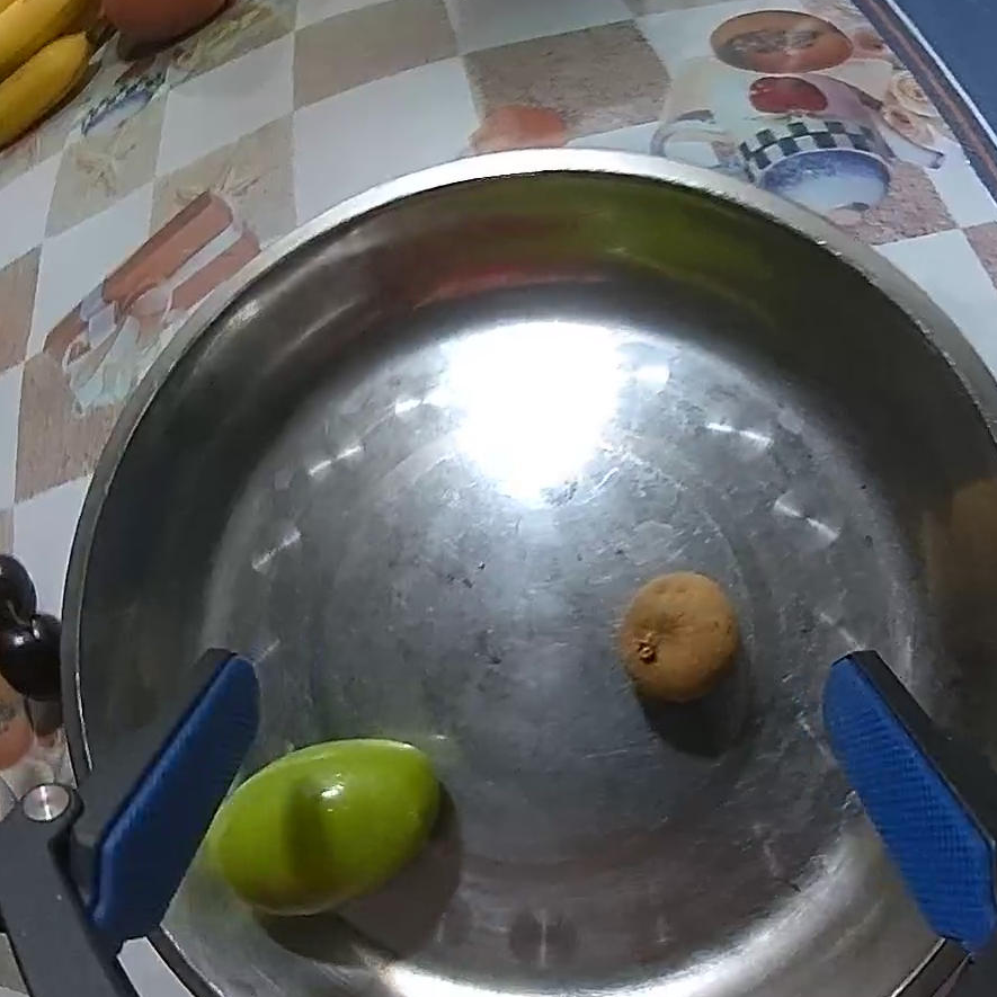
> Ranking the steel bowl at (x=505, y=391) and the green fruit at (x=329, y=818) by distance from the camera, which comes out farther?
The steel bowl
